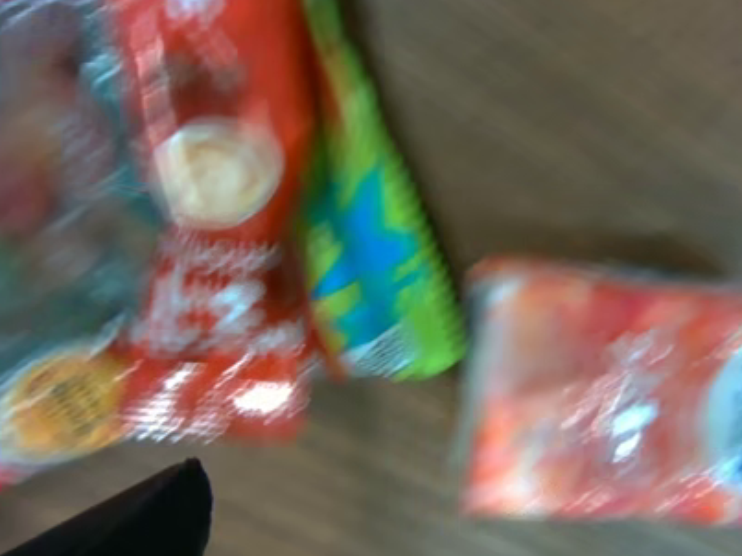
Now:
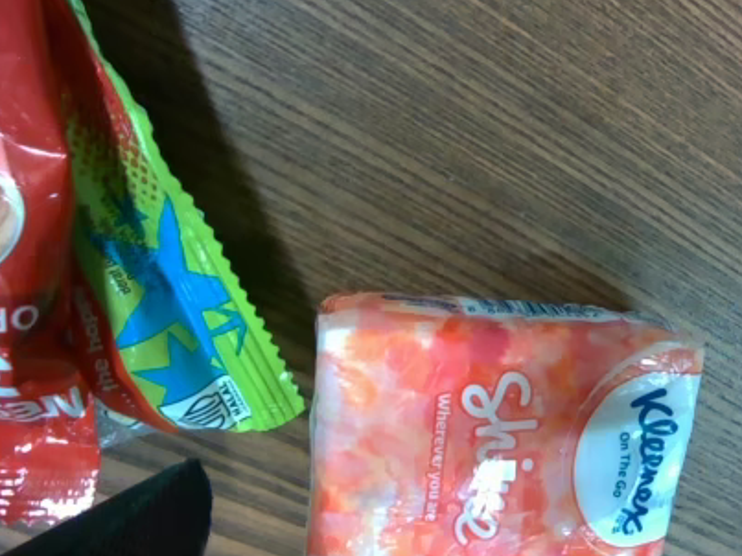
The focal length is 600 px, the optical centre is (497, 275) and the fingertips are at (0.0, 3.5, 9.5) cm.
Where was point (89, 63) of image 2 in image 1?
[320, 54]
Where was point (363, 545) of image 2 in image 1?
[518, 476]
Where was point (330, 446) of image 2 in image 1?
[494, 386]
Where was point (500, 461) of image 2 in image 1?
[637, 407]
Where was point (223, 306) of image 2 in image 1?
[407, 262]
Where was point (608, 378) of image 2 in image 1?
[731, 338]
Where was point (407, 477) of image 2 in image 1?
[559, 417]
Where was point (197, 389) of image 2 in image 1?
[375, 335]
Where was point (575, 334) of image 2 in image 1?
[702, 300]
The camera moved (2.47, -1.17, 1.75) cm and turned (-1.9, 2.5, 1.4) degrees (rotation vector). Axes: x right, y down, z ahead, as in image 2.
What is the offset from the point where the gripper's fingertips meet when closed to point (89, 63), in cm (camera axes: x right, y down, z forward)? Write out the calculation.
Same point in image 1: (320, 54)
Lens distortion: small
Without the rotation = (320, 54) rotated by (1.9, -2.5, -1.4) degrees = (283, 33)
Shift in x = 283 - 89 = 194 px
Pixels from centre = 283 - 497 = -214 px
Depth = (focal length * move right - pixels from centre * move ahead) / shift = (600 * 2.47 - (-214) * 1.75) / 194 = (1482 - (-374.5)) / 194 = 1856.5 / 194 = 9.6 cm
Right of the camera = (x - centre x) * depth / focal length = (89 - 497) * 9.6 / 600 = -6.5 cm
Down from the camera = (y - centre y) * depth / focal length = (63 - 275) * 9.6 / 600 = -3.4 cm
From the fingertips = (right, down, depth) - fingertips = (-6.5, -3.4, 9.6) - (0.0, 3.5, 9.5) = (-6.5, -6.9, 0.1) cm
Between the fingers? no
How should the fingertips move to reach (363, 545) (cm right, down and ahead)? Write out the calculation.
Same point in image 1: (518, 476)
Lens distortion: small
Without the rotation = (518, 476) rotated by (1.9, -2.5, -1.4) degrees = (496, 454)
Shift in x = 496 - 363 = 133 px
Pixels from centre = 496 - 497 = -1 px
Depth = (focal length * move right - pixels from centre * move ahead) / shift = (600 * 2.47 - (-1) * 1.75) / 133 = (1482 - (-1.75)) / 133 = 1483.75 / 133 = 11.2 cm
Right of the camera = (x - centre x) * depth / focal length = (363 - 497) * 11.2 / 600 = -2.5 cm
Down from the camera = (y - centre y) * depth / focal length = (545 - 275) * 11.2 / 600 = 5.0 cm
From the fingertips = (right, down, depth) - fingertips = (-2.5, 5.0, 11.2) - (0.0, 3.5, 9.5) = (-2.5, 1.5, 1.7) cm
Between the fingers? no
